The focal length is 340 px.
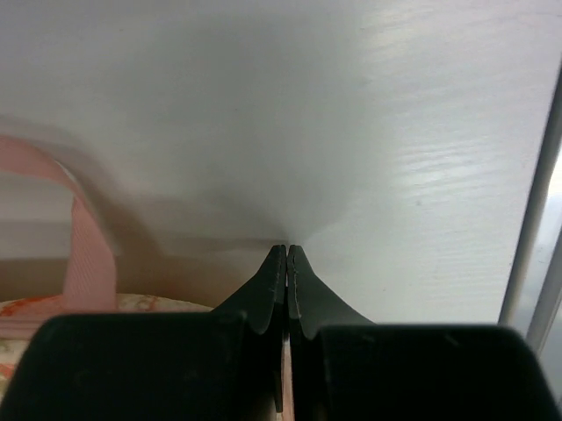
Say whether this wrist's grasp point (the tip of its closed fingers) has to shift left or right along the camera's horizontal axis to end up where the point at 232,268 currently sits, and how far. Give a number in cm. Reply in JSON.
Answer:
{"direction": "left", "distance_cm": 2.6}

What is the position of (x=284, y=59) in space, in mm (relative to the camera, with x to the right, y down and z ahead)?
(0, -47, 105)

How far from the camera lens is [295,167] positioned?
0.127 m

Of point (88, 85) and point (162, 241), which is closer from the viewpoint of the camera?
point (88, 85)

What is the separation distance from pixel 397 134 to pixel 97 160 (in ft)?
0.365

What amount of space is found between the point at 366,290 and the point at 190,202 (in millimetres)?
91

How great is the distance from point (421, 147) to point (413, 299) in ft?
0.263

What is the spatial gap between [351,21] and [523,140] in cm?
7.1

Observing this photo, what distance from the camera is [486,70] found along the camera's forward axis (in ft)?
0.339

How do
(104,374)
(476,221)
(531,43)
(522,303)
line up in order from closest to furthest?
(104,374), (531,43), (476,221), (522,303)

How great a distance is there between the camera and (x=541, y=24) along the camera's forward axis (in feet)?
0.314

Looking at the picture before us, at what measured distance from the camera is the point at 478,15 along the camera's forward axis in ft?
0.312

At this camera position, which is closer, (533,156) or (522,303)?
(533,156)

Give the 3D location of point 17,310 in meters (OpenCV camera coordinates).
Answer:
(-0.121, 0.044, 0.152)

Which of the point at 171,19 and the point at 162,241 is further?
the point at 162,241

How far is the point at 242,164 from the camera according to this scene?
12.8 cm

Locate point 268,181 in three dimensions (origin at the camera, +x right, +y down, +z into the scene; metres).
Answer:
(-0.007, -0.011, 0.131)

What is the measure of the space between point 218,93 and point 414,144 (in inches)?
2.71

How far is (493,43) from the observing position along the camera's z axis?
9.9cm

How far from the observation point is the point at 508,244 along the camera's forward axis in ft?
0.463

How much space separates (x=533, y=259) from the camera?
14.4cm

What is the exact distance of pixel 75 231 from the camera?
0.145 meters

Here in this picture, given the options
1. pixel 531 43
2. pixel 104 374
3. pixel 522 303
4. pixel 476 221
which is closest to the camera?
pixel 104 374

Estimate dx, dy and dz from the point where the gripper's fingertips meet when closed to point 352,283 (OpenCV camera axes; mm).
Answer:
(30, 15, 11)

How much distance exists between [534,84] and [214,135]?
4.10 inches

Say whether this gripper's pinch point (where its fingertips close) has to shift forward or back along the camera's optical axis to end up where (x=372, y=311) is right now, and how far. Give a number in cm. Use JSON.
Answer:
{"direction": "forward", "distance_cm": 2.2}

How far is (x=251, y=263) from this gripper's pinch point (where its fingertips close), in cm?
1.9
